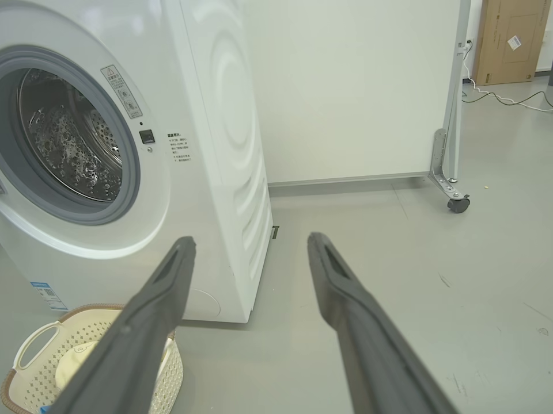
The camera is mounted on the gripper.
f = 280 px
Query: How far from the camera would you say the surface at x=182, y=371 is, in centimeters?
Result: approx. 55.7 cm
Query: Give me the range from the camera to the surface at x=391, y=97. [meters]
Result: approx. 0.985 m
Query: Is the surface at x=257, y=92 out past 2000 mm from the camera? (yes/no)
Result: no
